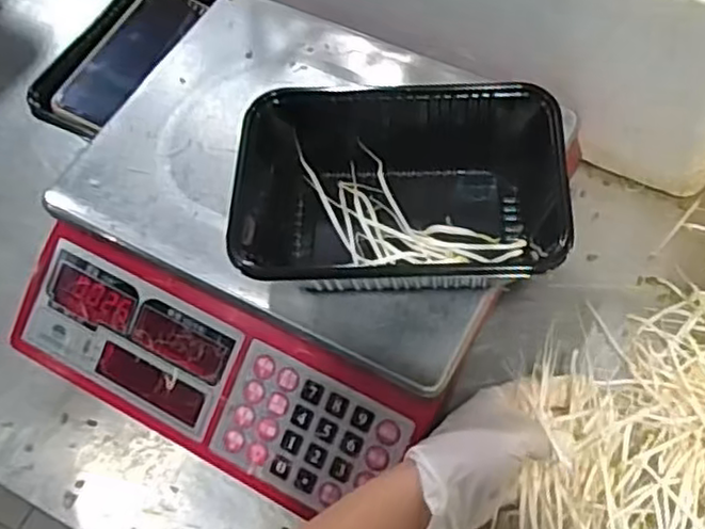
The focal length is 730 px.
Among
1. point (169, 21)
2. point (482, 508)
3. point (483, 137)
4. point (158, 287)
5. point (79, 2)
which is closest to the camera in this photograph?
point (482, 508)

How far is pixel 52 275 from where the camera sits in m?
0.539

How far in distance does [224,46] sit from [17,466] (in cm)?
33.1

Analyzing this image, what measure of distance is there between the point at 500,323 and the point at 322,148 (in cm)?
18.9

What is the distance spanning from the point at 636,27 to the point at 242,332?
316mm

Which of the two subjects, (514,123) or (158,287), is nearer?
(514,123)

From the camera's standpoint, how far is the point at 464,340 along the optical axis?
0.425 metres

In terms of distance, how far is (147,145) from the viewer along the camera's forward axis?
0.512 meters

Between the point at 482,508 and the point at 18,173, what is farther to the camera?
the point at 18,173

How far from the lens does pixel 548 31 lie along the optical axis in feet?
1.579

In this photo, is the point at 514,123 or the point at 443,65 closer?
the point at 514,123

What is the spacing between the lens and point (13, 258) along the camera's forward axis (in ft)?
2.119

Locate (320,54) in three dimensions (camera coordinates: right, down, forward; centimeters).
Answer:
(-2.1, -15.3, 53.1)

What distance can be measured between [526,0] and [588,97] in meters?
0.089

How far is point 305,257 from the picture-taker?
456mm

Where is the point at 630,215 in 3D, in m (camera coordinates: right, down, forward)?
(0.221, -0.038, 0.549)

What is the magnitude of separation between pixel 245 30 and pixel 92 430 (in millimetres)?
310

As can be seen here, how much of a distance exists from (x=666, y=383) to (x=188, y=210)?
339 mm

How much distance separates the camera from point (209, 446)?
0.490 meters

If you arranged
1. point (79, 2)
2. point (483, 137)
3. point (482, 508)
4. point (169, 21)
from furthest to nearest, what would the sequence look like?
point (79, 2)
point (169, 21)
point (483, 137)
point (482, 508)

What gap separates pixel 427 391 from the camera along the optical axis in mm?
418

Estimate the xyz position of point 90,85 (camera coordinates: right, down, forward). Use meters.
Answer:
(-0.206, -0.144, 0.611)

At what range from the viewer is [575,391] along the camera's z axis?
462 mm
